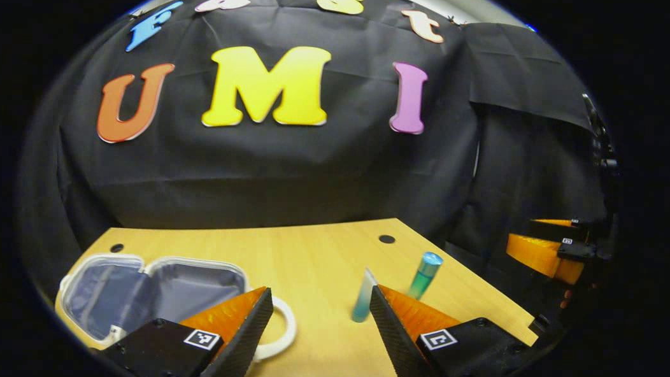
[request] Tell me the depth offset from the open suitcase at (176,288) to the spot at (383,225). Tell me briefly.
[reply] Roughly 40.3 centimeters farther from the camera.
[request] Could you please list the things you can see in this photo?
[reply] I can see a wooden table, an open case, a white ring-shaped object, bluish tube-like containers, colourful letters on a black cloth, and orange gripper fingers.
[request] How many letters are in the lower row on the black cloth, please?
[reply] Three letters
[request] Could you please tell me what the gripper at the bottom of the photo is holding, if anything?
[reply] Nothing that I can see
